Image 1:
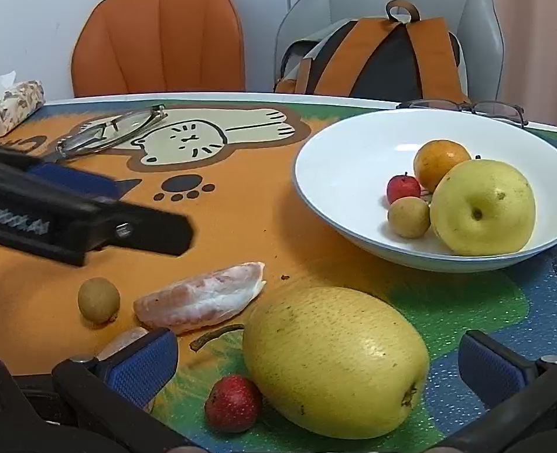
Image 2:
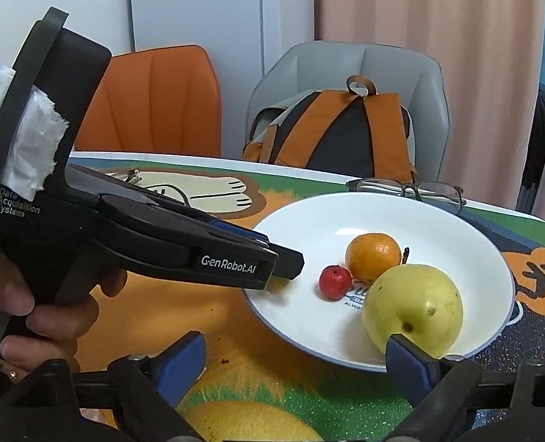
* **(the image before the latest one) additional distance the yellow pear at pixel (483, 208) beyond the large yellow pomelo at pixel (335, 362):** 5.8 cm
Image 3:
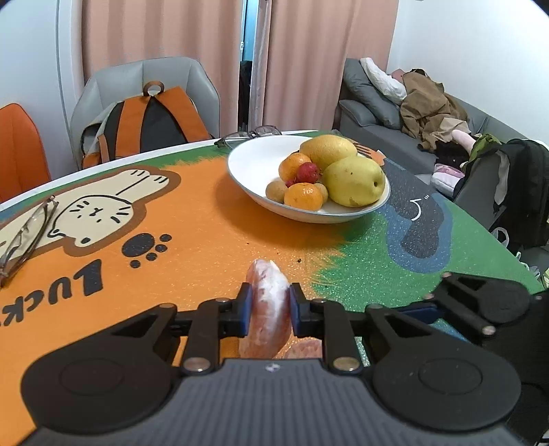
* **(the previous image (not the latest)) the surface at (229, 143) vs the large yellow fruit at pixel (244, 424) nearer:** the large yellow fruit at pixel (244, 424)
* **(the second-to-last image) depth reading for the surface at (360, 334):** 23.7 cm
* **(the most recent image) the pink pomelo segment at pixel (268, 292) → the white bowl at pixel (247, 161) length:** 21.7 cm
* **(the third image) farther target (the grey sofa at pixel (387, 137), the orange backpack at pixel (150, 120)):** the grey sofa
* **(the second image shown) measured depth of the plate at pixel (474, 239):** 27.8 cm
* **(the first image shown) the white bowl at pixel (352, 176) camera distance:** 32.1 cm
